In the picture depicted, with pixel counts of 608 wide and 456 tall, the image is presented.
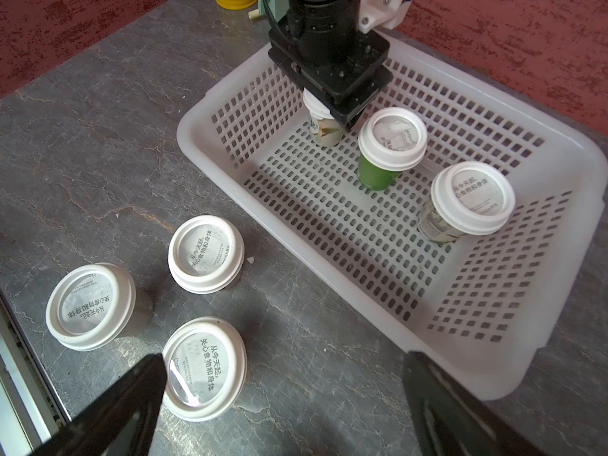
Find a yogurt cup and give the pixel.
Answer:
[324,132]

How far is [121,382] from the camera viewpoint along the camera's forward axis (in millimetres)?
75

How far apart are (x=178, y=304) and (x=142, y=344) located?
0.172 ft

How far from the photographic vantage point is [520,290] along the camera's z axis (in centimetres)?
22.6

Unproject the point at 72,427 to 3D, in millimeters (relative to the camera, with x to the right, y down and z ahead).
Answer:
(-59, 47, 60)

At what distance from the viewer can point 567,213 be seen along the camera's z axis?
244 mm

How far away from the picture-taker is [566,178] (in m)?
0.27

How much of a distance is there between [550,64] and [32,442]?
78.3cm

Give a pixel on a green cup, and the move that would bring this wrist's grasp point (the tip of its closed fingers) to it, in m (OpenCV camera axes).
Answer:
(391, 138), offset (0.105, -0.142, 0.199)

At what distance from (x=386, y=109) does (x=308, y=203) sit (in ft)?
0.45

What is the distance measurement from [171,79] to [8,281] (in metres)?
0.36

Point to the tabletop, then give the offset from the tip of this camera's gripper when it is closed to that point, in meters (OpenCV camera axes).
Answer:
(78, 158), offset (-0.331, -0.147, 0.254)

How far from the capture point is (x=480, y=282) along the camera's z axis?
0.879ft

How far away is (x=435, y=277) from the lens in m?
0.31

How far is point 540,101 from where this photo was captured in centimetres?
44.9

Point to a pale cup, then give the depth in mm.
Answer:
[472, 198], 275 mm

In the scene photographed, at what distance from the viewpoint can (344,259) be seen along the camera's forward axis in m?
0.32

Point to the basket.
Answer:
(315, 248)

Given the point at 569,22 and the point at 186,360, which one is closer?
the point at 186,360

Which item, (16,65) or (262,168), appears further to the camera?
(16,65)

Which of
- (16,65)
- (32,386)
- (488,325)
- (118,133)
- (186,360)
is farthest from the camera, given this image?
(16,65)

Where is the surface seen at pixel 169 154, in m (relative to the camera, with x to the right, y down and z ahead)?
(-0.202, -0.103, 0.362)
